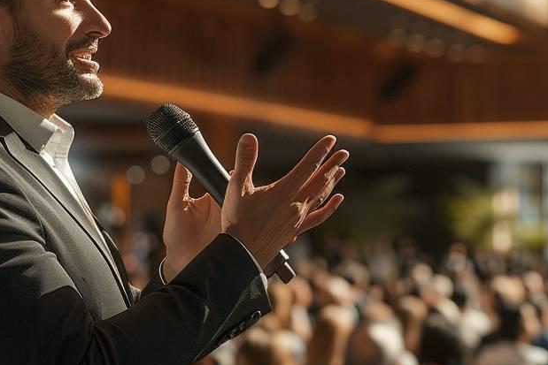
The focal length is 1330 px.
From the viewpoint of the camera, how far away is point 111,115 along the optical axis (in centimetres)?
2019

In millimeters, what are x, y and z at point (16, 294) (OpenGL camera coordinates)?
(-290, -127, -1531)

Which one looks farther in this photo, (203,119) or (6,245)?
(203,119)

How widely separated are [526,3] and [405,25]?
198 centimetres

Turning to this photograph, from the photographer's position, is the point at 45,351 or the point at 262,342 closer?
the point at 45,351

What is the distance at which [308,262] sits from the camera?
20.7m

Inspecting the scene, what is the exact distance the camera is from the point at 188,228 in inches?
79.2

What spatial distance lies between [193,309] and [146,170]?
83.8ft

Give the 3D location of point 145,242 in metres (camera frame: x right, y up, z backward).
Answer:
(-2.38, -1.12, -24.96)

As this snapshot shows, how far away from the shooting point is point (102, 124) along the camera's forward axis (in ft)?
72.9

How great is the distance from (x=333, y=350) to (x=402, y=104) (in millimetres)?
18676

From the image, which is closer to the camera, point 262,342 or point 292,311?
point 262,342

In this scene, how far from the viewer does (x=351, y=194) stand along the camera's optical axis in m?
28.9

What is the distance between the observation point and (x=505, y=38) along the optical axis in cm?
2361

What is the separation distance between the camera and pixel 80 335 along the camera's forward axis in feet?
5.01

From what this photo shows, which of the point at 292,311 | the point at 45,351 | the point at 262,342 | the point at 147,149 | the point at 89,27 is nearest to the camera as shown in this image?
the point at 45,351

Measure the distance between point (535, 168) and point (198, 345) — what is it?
31.3 meters

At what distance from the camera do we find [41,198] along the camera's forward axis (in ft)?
5.58

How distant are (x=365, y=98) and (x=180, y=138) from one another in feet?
79.1

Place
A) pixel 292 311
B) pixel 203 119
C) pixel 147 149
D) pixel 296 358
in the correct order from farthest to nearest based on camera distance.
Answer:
pixel 147 149, pixel 203 119, pixel 292 311, pixel 296 358

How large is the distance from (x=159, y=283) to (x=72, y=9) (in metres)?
0.41

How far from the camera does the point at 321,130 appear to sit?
2350cm

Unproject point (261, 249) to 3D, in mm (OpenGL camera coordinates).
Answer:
(-15, -83, -1644)
